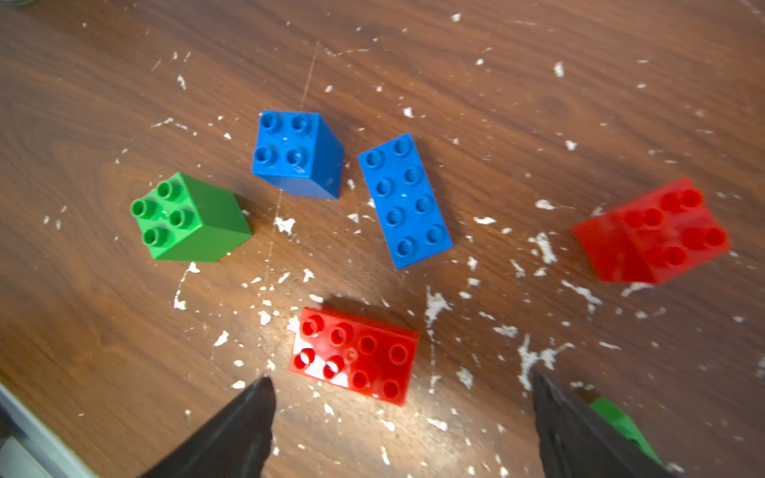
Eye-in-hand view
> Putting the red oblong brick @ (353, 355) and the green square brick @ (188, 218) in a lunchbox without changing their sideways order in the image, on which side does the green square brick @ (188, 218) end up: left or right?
left
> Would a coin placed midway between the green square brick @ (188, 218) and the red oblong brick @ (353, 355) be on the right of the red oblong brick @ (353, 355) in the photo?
no
